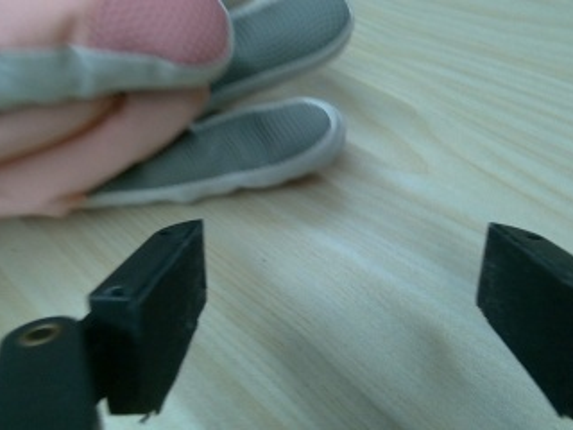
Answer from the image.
Prompt: I'm wondering how far the spot at pixel column 502, row 378 is from the spot at pixel column 443, row 129.
[A] 153 millimetres
[B] 99 millimetres
Response: [B]

Prompt: Please tell me the depth of the spot at pixel column 443, row 129 as seen from the camera.
[A] 21 millimetres
[B] 42 millimetres
[C] 83 millimetres
[D] 163 millimetres
Response: [D]

Prompt: For this image, is the camera closer to the spot at pixel column 559, row 253 or not, when compared with the spot at pixel column 249, row 147?
[A] Yes
[B] No
Response: [A]

Prompt: I need the actual distance from the spot at pixel column 359, row 307 to the spot at pixel column 498, row 298, not the on-screen one.
[A] 50 millimetres
[B] 241 millimetres
[C] 110 millimetres
[D] 23 millimetres
Response: [A]

Prompt: The spot at pixel column 498, row 298 and the spot at pixel column 359, row 307: how much farther off is the second one?
[A] 43 millimetres
[B] 152 millimetres
[C] 80 millimetres
[D] 286 millimetres
Response: [A]

Prompt: Estimate how far from the lens the spot at pixel column 359, row 52 is.
[A] 194 millimetres
[B] 282 millimetres
Response: [A]

